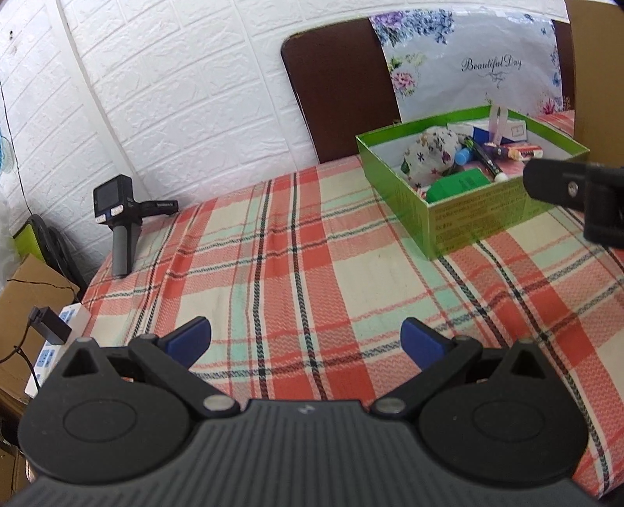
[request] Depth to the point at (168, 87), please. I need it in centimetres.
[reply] The camera sees the point at (168, 87) at a depth of 43.2cm.
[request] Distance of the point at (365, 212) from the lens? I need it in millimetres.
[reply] The camera is separated from the point at (365, 212) by 366mm.
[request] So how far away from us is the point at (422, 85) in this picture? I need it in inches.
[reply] The point at (422, 85) is at a depth of 17.2in.
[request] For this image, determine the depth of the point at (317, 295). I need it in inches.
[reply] In this image, the depth of the point at (317, 295) is roughly 11.5in.
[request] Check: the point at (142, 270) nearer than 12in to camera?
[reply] no
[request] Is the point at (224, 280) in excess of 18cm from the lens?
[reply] yes
